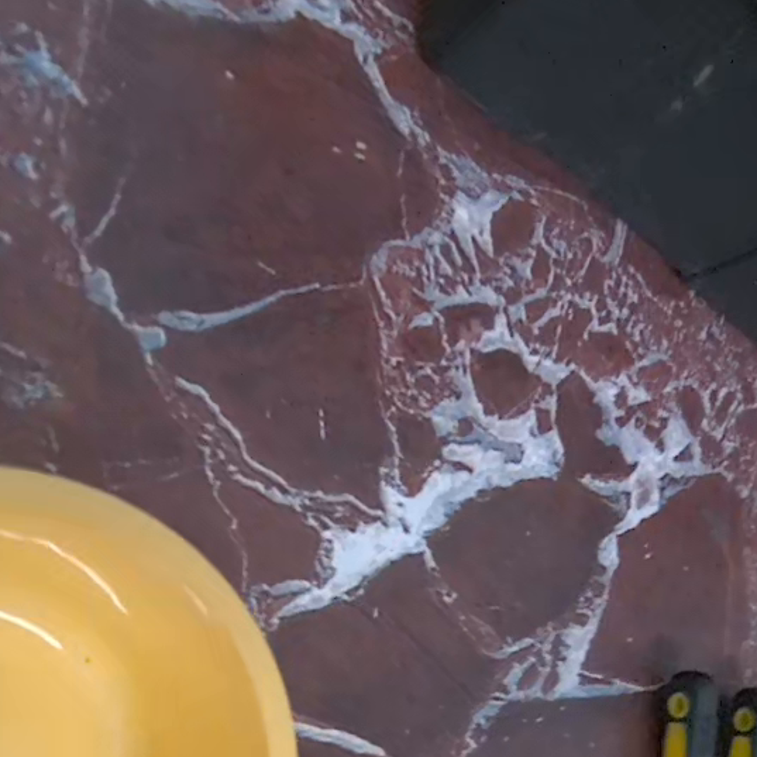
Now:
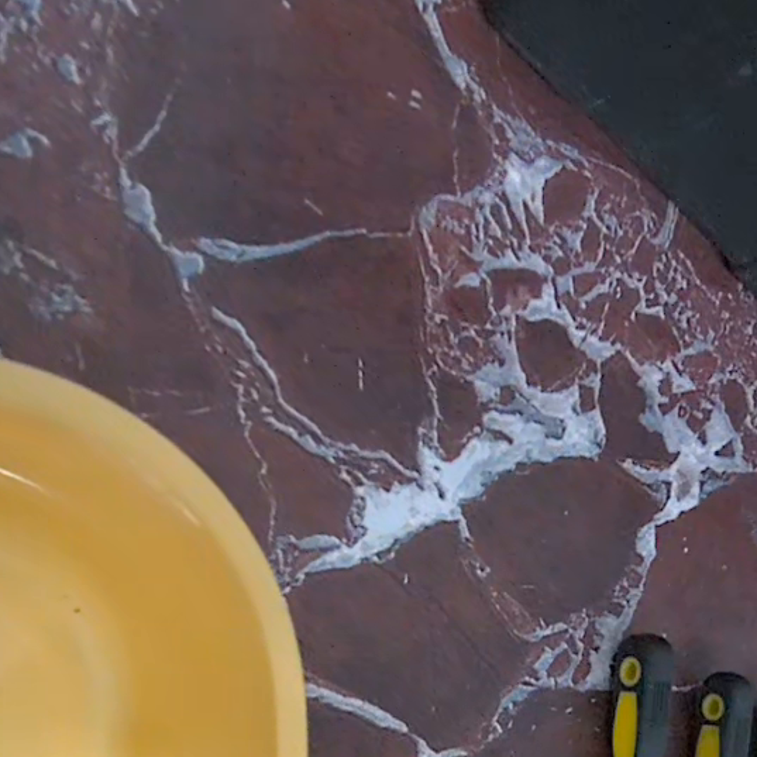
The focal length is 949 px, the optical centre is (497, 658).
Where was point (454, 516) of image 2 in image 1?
[419, 548]
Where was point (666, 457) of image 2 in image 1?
[624, 468]
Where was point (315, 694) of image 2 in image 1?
[299, 732]
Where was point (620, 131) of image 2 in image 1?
[565, 157]
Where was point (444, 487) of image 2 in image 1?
[408, 521]
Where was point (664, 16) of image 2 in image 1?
[595, 59]
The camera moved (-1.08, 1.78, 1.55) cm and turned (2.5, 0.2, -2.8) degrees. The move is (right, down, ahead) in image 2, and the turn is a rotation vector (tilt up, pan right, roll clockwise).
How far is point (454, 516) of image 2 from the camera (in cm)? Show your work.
Match in image 1: (419, 548)
Lens distortion: small, but non-square pixels can throw off triangulation
Depth ≈ 26.2 cm
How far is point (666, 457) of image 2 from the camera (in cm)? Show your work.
Match in image 1: (624, 468)
Lens distortion: small, but non-square pixels can throw off triangulation
Depth ≈ 31.5 cm
